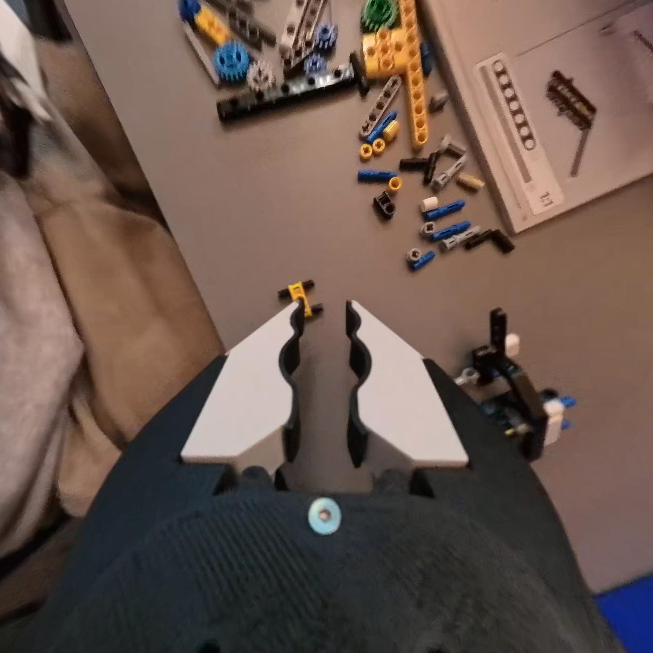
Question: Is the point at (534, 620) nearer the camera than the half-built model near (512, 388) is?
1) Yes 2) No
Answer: 1)

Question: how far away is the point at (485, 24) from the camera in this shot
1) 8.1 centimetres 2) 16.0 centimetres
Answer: 2)

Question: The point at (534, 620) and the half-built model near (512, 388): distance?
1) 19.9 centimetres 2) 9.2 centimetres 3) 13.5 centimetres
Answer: 3)

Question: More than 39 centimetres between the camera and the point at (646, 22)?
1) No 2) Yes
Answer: 1)

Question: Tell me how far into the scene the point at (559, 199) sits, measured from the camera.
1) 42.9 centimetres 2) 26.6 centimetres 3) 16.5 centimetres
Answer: 3)

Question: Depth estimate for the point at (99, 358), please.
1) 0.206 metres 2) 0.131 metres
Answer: 1)

